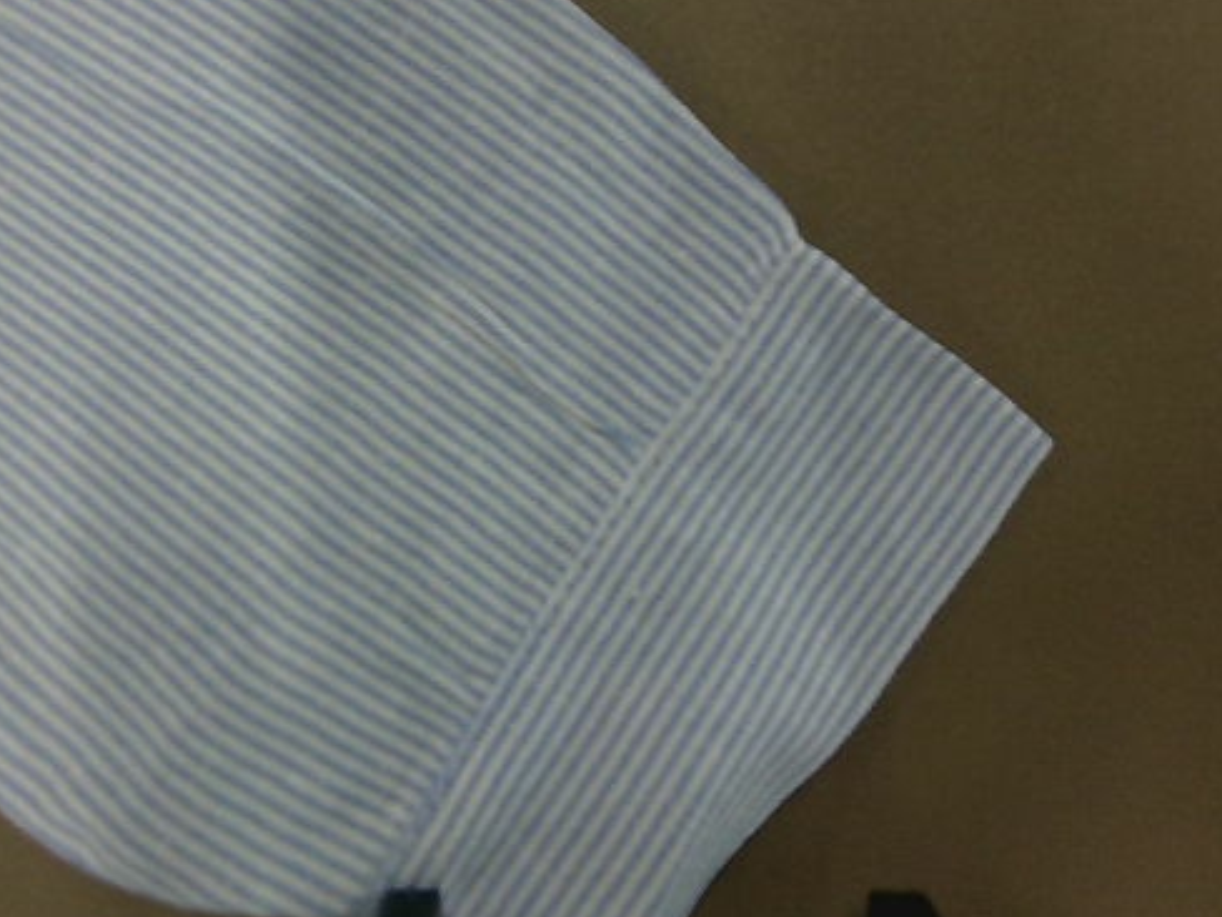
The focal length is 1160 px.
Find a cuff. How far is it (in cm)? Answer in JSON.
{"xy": [754, 552], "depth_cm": 15.7}
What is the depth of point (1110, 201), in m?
0.157
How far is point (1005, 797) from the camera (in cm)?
15.6
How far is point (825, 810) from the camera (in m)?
0.158
